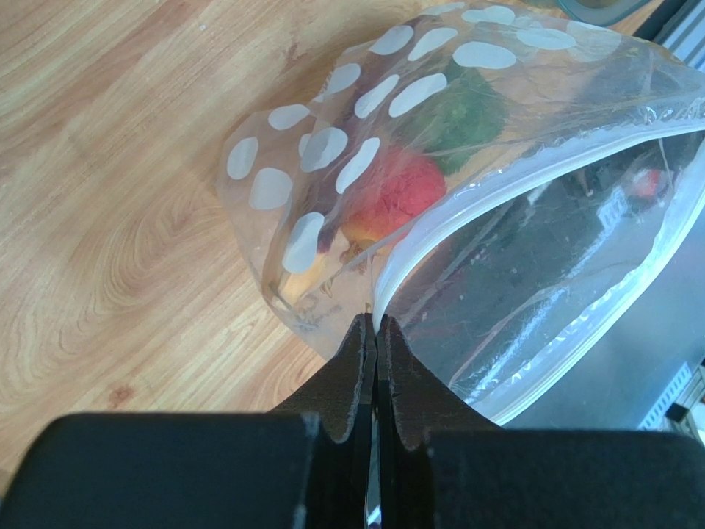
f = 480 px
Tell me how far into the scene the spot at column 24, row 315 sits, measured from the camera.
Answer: 0.301m
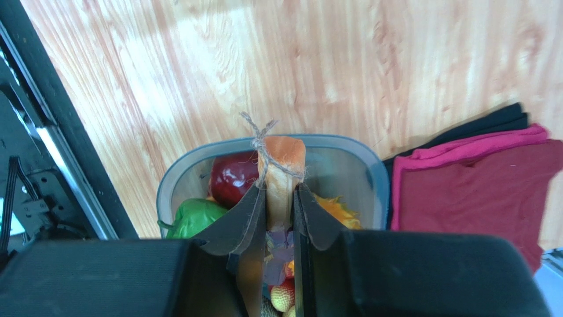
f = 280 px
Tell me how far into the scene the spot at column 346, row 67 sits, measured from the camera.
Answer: 0.337m
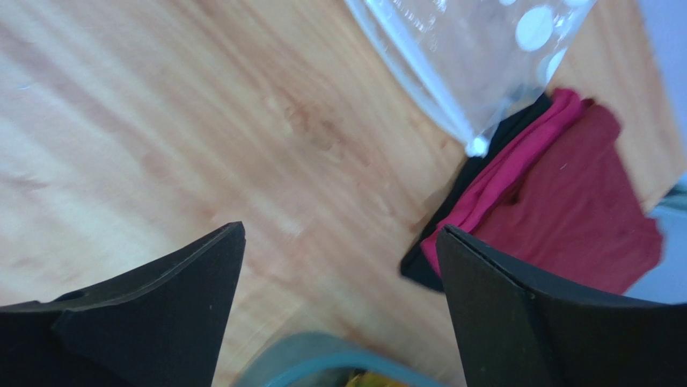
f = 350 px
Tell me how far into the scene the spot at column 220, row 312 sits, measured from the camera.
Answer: 0.122m
